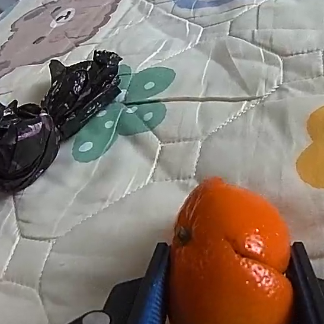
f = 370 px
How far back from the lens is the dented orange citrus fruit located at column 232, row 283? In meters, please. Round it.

The camera is 0.09 m from the dented orange citrus fruit located at column 232, row 283.

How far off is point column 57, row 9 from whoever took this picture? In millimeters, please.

About 461 mm.

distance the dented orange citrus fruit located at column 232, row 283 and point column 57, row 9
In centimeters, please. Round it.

It's about 47 cm.

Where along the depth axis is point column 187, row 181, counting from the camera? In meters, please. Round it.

About 0.17 m.

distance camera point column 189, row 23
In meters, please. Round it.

Estimated at 0.30 m.

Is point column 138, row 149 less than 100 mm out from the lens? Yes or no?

No.

